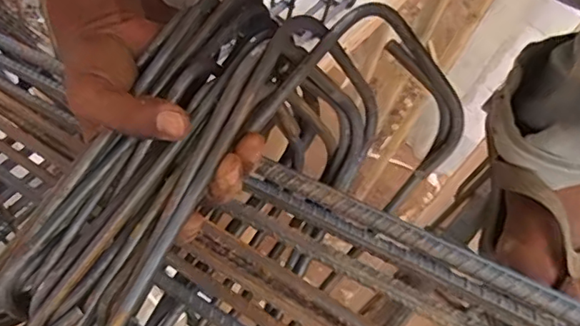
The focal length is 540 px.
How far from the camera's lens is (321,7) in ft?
3.225

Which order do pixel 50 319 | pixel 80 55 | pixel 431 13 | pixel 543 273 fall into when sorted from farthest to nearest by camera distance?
pixel 431 13
pixel 543 273
pixel 80 55
pixel 50 319

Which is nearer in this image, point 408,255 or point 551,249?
point 408,255

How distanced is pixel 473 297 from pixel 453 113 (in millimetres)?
119

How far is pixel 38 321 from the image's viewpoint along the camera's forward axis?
253 mm

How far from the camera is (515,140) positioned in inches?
15.70

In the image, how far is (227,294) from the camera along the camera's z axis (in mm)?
326

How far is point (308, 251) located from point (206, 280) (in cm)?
6.7

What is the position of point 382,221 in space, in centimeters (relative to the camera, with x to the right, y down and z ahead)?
(5.1, 3.5, 32.0)

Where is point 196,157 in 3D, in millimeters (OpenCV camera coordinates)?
(-49, -3, 273)

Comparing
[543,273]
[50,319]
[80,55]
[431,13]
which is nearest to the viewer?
[50,319]

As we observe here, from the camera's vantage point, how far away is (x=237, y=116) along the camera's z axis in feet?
0.909

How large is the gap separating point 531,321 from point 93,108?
24.5 cm

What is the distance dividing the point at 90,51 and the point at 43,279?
5.02 inches

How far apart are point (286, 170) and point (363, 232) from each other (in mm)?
62

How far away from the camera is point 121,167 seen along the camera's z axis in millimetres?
295

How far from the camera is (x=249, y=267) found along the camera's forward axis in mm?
333

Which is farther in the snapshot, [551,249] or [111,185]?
[551,249]

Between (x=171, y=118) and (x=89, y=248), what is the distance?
0.083 metres

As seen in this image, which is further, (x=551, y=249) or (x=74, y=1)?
(x=551, y=249)

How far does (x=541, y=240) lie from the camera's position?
1.339ft

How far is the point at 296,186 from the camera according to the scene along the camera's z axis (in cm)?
34.2

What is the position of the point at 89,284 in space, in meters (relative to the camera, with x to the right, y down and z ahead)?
(-0.107, 0.064, 0.268)
